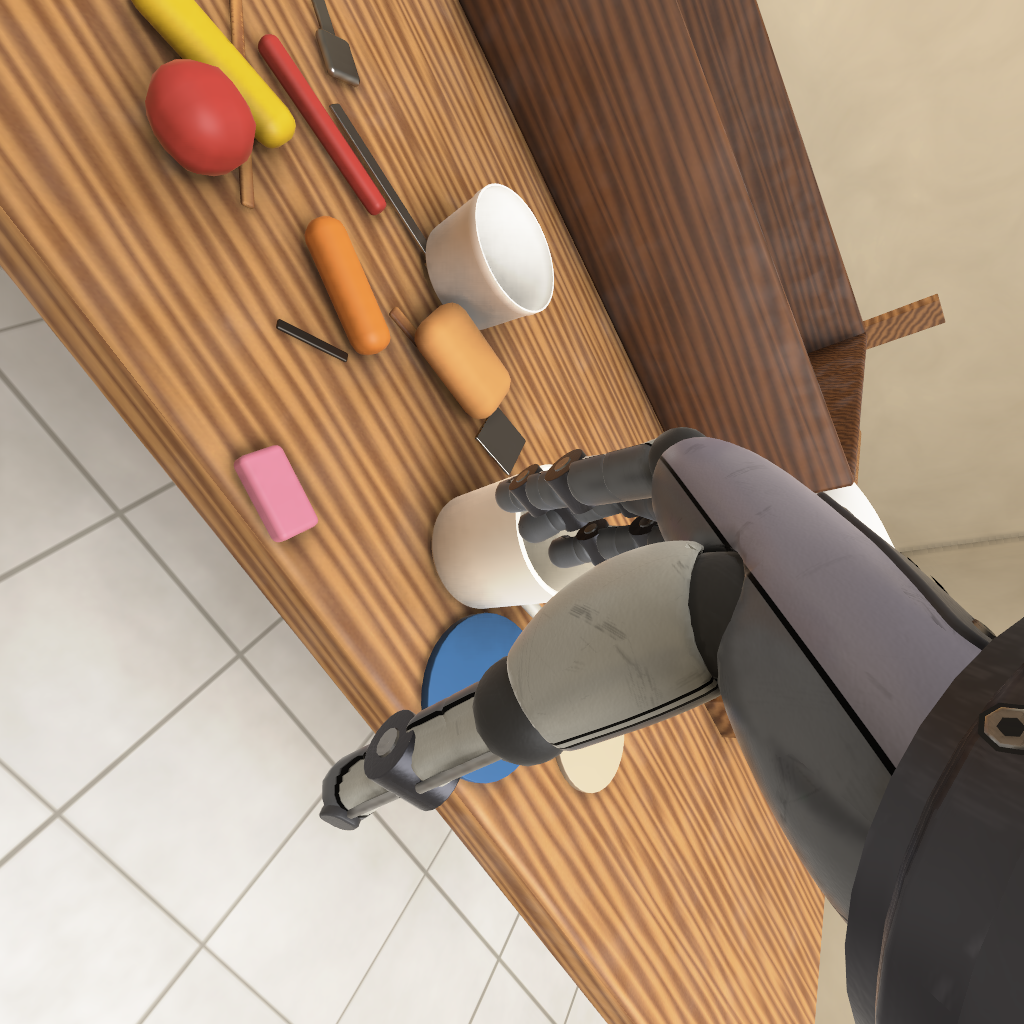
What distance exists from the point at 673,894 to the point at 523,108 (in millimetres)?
795

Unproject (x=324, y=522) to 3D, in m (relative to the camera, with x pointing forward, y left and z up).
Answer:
(0.331, 0.112, -0.006)

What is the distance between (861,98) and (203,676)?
3116mm

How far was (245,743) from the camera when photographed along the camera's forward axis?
936mm

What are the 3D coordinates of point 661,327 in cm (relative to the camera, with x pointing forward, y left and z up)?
(63.4, -17.1, 21.1)

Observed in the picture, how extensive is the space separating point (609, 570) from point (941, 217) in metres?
3.196

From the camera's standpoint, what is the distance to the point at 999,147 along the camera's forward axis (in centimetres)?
218.5

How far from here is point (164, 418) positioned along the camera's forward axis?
0.282 m

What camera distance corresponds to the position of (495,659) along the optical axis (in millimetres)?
400

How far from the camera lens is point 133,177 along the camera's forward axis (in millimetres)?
291

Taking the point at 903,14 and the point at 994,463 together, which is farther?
the point at 994,463

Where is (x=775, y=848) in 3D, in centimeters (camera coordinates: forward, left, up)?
(69.8, -33.2, -42.5)

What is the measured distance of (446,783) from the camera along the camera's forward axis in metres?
0.106

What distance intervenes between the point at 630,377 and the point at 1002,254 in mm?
2724

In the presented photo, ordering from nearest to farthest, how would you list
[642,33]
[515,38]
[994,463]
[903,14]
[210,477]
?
[210,477]
[642,33]
[515,38]
[903,14]
[994,463]

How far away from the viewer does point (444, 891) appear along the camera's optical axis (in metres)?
1.157

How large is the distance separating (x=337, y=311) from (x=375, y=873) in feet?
3.559

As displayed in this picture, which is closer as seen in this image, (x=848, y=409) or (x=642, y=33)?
(x=642, y=33)

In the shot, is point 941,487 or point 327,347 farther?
point 941,487

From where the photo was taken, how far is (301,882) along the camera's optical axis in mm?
956

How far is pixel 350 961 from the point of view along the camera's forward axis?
3.243 ft

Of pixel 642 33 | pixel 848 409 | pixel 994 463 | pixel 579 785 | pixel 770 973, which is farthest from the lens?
pixel 994 463

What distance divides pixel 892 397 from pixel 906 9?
157.4 centimetres
